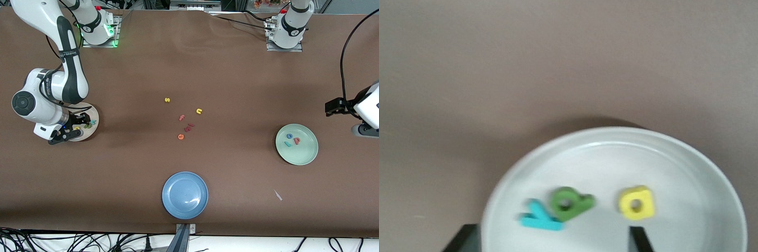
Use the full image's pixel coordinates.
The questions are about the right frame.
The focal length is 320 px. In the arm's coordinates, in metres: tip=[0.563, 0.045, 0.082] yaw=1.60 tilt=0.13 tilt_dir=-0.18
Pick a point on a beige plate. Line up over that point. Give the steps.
Beige plate: pixel (698, 237)
Where the gripper would land: (564, 176)
Offset right in the picture: about 0.107 m
Offset up in the picture: about -0.052 m
Picture right, in the arm's axes = (cos(yaw), sin(yaw)) = (cos(1.60), sin(1.60)) = (-0.029, 1.000)
Picture up, in the arm's axes = (-sin(yaw), cos(yaw)) = (-1.000, -0.029)
Move = offset right * picture right + offset up * picture up = 0.107 * (-0.029, 1.000) + (-0.052) * (-1.000, -0.029) = (0.049, 0.109) m
Goal = tip + move = (0.563, 0.045) + (0.049, 0.109) = (0.612, 0.154) m
Distance to move = sqrt(0.049^2 + 0.109^2) = 0.120 m
Lined up before the move (within 0.02 m)? 0.120 >= 0.02, so no
